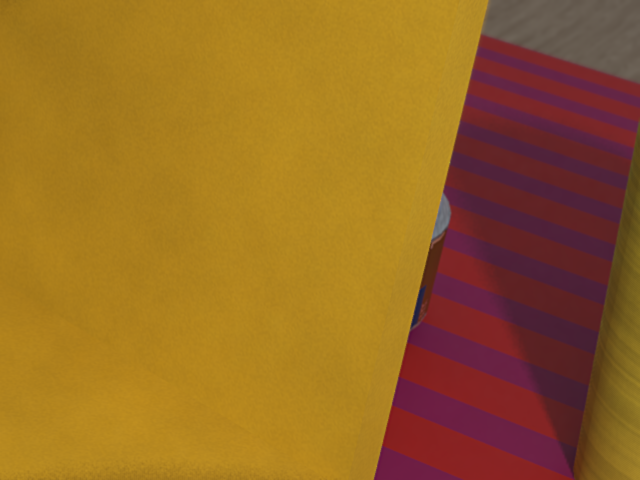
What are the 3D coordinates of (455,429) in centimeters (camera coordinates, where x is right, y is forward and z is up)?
(3.2, 36.2, -4.5)

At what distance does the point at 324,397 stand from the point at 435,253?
0.090 metres

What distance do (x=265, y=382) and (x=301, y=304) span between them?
0.071 feet

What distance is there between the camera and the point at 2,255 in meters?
0.362

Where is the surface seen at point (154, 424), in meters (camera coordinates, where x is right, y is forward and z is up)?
(-0.035, 0.320, -0.039)

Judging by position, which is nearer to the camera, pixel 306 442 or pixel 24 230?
pixel 306 442

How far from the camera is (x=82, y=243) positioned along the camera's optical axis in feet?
1.127

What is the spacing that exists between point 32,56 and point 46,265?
4.9 centimetres

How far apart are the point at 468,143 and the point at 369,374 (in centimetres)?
25.5

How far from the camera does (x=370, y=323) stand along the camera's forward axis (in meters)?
0.297

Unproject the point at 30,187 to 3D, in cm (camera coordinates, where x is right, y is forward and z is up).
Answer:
(-6.7, 35.0, 1.2)

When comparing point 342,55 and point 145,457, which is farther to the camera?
point 145,457

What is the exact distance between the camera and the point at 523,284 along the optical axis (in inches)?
17.45

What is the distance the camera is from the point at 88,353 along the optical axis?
0.342 m

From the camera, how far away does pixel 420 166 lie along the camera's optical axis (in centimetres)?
28.1

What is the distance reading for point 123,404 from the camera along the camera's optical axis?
325 mm

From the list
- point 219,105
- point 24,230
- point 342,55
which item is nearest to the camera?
point 342,55

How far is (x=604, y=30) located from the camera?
4165 millimetres

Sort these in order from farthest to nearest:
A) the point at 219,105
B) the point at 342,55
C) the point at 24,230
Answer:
the point at 24,230, the point at 219,105, the point at 342,55

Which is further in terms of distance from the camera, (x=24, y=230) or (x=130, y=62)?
(x=24, y=230)

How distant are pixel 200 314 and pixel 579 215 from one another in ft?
0.686

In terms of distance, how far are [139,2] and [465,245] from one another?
0.574 feet

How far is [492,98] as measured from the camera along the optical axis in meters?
0.595
